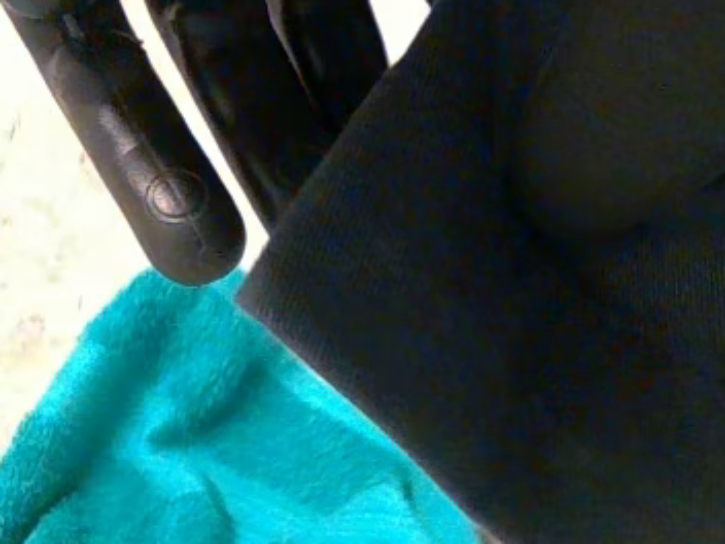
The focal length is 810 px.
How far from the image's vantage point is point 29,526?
1.086 feet

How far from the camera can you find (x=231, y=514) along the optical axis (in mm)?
333

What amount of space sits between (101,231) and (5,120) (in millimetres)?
103

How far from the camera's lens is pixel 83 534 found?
328 mm

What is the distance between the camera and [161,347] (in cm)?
36.3

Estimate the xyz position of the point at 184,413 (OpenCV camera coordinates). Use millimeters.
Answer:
(-77, 61, 357)

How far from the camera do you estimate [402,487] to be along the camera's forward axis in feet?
1.059

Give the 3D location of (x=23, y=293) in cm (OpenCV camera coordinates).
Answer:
(-25.1, 1.6, 61.4)

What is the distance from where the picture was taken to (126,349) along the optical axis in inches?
14.11

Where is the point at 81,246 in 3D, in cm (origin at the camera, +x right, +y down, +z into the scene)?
(-21.2, -2.0, 62.3)

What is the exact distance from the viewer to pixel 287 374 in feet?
1.282

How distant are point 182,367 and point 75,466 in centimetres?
5.9

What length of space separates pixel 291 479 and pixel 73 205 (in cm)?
35.5

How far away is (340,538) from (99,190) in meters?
0.412

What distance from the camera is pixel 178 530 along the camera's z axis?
31.4 centimetres

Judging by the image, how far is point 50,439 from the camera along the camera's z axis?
13.52 inches
